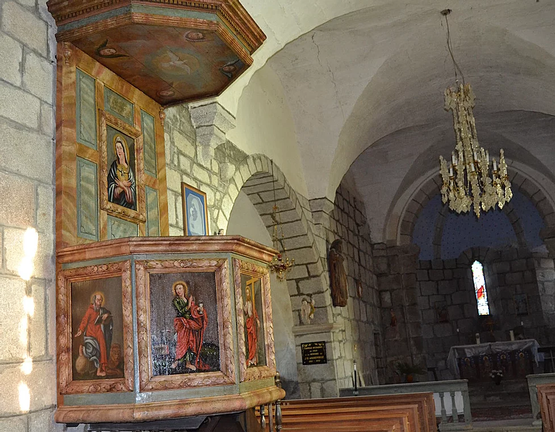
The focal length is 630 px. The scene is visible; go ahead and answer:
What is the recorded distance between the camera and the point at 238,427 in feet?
10.6

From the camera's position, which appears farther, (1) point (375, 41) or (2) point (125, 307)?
(1) point (375, 41)

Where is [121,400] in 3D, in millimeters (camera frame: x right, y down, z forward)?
(-676, 798, 2736)

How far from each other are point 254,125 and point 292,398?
3804 millimetres

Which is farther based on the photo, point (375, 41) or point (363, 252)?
point (363, 252)

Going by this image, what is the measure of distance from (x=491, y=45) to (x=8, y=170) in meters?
6.26

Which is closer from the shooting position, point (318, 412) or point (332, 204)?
point (318, 412)

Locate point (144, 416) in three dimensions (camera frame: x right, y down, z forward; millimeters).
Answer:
(-562, 845, 2658)

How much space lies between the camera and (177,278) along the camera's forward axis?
2.87m

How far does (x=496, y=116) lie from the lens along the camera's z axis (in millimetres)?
10578

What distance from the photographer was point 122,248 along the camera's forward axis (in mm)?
2830

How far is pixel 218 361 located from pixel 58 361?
777mm

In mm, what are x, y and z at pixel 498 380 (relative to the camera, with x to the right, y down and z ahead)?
(3926, 2922, 11227)

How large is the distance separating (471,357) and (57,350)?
10.3 metres

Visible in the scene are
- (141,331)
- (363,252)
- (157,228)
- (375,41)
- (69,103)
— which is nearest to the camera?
(141,331)

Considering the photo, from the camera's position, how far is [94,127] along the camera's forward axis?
3521mm

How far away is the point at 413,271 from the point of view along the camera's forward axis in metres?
12.6

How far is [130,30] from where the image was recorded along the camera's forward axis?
10.7ft

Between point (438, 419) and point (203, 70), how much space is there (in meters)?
5.41

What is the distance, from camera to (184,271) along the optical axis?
113 inches

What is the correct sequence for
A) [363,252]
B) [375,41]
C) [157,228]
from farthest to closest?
[363,252]
[375,41]
[157,228]

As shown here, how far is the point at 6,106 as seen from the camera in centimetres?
298

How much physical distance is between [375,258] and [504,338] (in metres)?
3.73
